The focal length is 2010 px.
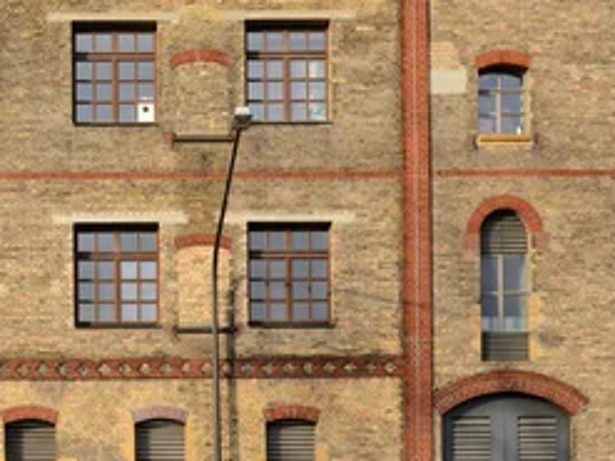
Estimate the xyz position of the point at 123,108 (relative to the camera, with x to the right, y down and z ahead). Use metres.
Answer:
(-3.29, -2.19, 36.00)

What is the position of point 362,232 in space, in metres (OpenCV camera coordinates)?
(0.97, 0.04, 35.69)

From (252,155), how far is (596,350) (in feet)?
23.0

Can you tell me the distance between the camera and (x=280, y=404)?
35651mm

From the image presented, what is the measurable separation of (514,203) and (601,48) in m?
3.18

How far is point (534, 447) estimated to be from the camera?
35.8 m

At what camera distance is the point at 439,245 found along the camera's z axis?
35.6m

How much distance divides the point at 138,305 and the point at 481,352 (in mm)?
6177

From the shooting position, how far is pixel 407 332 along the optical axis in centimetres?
3561

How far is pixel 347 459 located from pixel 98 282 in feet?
17.8

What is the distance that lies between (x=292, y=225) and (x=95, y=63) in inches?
180

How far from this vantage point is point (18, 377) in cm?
3565

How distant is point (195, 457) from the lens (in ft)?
117

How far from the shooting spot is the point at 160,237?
1407 inches

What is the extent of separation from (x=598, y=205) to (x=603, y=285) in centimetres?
142

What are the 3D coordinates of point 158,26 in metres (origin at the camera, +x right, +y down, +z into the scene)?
(-2.66, -3.64, 35.78)

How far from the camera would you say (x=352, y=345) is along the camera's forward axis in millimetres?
35668

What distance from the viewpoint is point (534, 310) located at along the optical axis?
1402 inches
